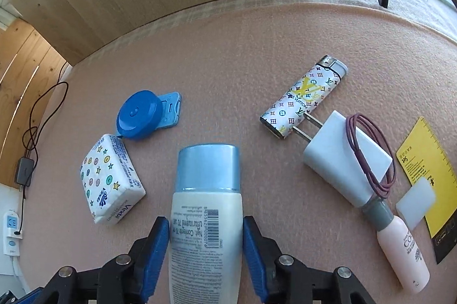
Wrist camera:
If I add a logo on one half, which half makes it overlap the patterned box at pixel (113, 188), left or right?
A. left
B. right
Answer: A
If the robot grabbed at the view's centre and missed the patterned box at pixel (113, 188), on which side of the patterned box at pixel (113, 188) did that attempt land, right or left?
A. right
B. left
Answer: A
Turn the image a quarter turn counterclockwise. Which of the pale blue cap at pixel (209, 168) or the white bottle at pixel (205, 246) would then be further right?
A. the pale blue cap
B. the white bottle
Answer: B
